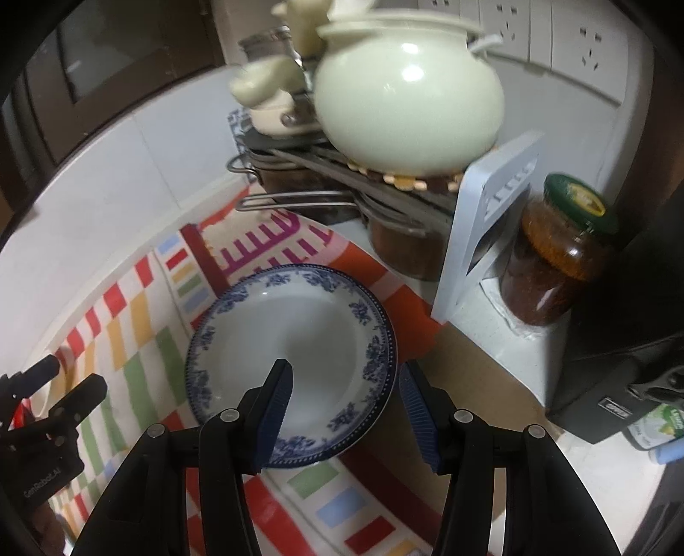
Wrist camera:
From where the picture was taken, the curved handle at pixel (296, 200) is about 293 mm away.
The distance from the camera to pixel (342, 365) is 236 mm.
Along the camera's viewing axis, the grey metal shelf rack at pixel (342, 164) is 221 mm out.
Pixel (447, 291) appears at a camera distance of 193 mm.
